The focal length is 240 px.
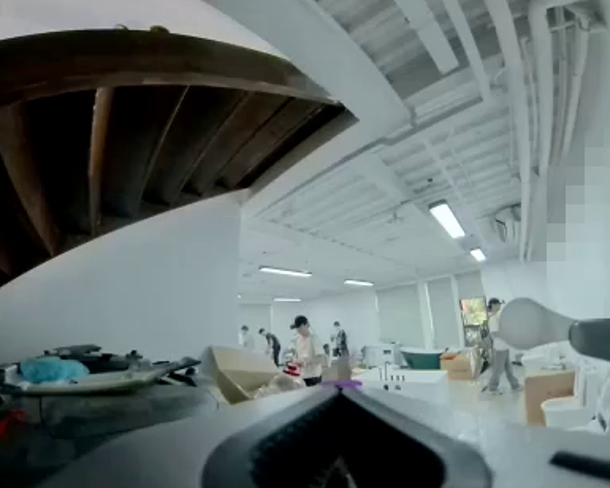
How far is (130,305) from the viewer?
1362 millimetres

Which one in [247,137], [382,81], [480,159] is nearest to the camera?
[382,81]

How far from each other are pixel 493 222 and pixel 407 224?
4.869 ft

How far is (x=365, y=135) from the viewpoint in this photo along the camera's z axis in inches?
56.52

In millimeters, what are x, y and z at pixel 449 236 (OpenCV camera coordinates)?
(2207, -146, 3278)

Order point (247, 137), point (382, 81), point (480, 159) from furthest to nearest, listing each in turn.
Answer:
point (480, 159) > point (247, 137) > point (382, 81)

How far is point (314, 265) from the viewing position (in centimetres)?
509.3

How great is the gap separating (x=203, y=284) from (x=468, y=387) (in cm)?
459.6

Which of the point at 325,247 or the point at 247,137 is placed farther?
the point at 325,247

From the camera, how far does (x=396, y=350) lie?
5332mm

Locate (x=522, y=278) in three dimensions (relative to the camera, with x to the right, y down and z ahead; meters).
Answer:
(4.872, 0.678, 4.059)

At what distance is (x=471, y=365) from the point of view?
367.1 centimetres

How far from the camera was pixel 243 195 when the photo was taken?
222.6 cm

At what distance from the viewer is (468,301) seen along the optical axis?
5.000m

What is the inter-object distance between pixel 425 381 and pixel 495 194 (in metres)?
2.701

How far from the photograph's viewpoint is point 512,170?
1.601 meters

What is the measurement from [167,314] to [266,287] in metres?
4.210

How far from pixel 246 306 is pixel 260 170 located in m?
4.783

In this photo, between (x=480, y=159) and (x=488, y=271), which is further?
(x=488, y=271)

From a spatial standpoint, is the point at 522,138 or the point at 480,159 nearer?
the point at 522,138

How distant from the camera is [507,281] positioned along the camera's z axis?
4.294 m

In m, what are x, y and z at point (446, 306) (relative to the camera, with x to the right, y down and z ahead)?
(3.553, 1.559, 5.251)

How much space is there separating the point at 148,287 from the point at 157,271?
0.414 ft
